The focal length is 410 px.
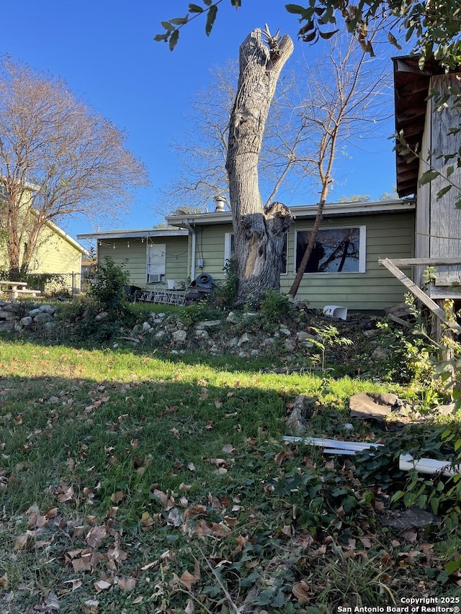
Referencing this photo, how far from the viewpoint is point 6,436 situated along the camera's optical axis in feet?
12.1

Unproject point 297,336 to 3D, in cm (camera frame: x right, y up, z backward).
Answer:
(119, -52, -724)

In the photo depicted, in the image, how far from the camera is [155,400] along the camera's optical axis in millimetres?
4410

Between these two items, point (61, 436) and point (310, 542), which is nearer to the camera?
point (310, 542)

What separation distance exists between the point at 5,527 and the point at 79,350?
198 inches

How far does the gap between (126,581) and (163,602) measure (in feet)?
0.90

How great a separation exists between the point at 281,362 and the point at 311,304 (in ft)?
17.0

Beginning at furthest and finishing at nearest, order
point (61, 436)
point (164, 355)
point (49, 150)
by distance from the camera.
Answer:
point (49, 150) → point (164, 355) → point (61, 436)

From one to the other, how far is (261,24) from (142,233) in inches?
281

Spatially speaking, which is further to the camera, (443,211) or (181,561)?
(443,211)

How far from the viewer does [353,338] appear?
24.0 ft

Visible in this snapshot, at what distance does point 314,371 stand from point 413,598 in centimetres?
406

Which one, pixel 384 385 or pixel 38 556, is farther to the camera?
pixel 384 385

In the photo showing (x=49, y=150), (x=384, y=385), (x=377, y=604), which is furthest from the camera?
(x=49, y=150)

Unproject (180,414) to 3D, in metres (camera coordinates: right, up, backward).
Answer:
(-0.50, -1.06, -4.08)

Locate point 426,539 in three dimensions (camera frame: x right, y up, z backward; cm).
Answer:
(109, -130, -229)

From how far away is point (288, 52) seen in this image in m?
9.24

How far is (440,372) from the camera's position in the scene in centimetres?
113

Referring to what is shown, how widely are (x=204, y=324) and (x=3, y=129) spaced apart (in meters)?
14.8

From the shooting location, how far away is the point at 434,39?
1.67 metres

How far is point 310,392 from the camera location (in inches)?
179

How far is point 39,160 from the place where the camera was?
17688mm

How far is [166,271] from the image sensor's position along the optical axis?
14.1 metres
